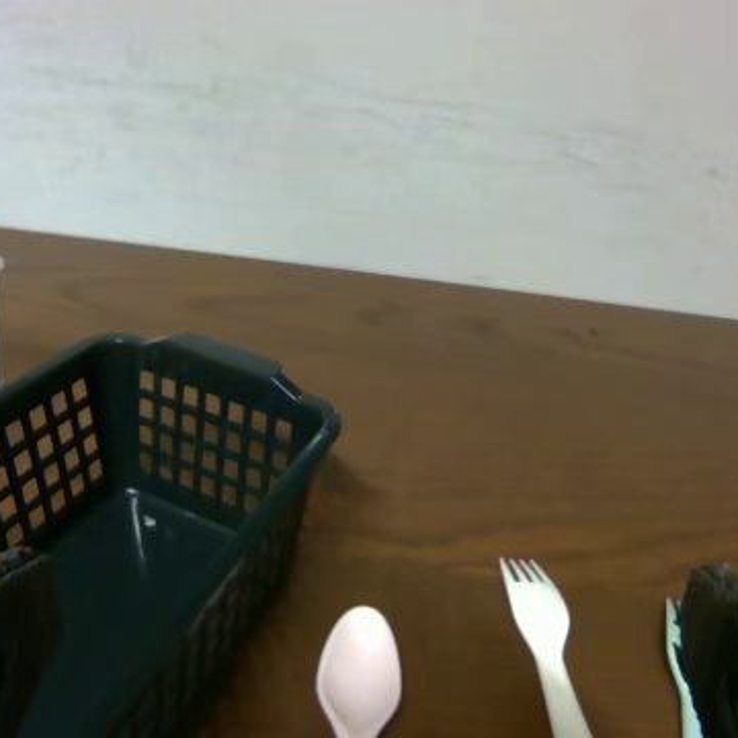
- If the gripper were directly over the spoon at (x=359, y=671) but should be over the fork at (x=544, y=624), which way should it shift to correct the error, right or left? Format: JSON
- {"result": "right"}
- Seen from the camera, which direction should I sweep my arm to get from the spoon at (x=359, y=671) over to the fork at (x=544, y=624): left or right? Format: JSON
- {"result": "right"}
